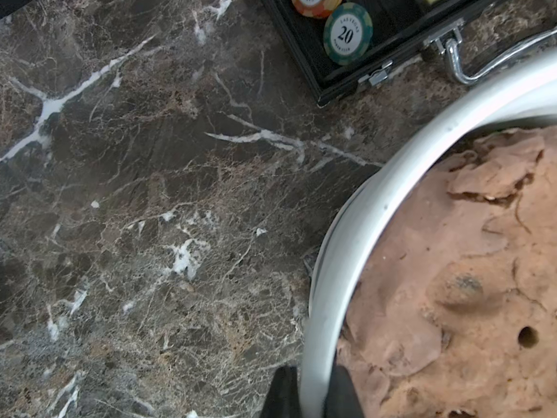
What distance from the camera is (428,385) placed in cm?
10.9

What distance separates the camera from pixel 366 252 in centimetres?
7.5

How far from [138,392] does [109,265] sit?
9.5 centimetres

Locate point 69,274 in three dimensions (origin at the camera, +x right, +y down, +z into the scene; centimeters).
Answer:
(-16.5, 4.8, 28.1)

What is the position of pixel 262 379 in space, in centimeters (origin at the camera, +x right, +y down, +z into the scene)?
(-1.1, 12.2, 25.5)

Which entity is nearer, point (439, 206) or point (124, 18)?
point (439, 206)

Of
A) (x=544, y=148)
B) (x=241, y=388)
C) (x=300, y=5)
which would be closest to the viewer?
(x=544, y=148)

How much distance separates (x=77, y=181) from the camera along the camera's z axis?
281 mm

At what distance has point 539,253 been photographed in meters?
0.103

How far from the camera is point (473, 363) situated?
106mm

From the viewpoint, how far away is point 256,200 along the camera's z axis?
0.850ft

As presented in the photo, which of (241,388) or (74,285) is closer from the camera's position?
(241,388)

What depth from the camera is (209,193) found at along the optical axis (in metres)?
0.265

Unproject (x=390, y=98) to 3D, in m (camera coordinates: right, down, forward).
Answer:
(0.089, -0.082, 0.244)

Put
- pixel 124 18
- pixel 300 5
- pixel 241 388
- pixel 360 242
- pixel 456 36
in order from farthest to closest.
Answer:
1. pixel 124 18
2. pixel 241 388
3. pixel 300 5
4. pixel 456 36
5. pixel 360 242

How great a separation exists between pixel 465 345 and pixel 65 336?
11.57 inches

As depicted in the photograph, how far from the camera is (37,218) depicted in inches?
11.26

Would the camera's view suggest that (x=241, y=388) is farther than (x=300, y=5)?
Yes

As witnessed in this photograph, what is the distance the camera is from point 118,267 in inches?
10.82

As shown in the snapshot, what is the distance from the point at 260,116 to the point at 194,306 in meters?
0.149

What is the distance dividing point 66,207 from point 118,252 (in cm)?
5.6

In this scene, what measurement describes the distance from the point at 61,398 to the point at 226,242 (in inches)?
6.80

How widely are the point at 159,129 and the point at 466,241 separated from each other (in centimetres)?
24.1
